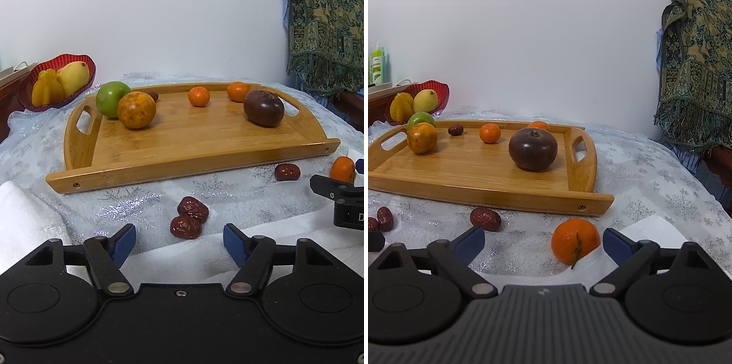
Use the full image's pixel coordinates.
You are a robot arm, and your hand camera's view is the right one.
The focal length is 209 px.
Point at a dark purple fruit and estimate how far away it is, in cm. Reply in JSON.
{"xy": [533, 148], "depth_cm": 25.6}
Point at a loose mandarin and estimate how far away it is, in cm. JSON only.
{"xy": [576, 241], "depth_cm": 15.0}
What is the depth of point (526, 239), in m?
0.184
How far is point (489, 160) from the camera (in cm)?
29.4
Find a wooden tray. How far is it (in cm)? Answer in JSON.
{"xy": [479, 193], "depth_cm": 20.3}
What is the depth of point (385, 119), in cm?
51.4
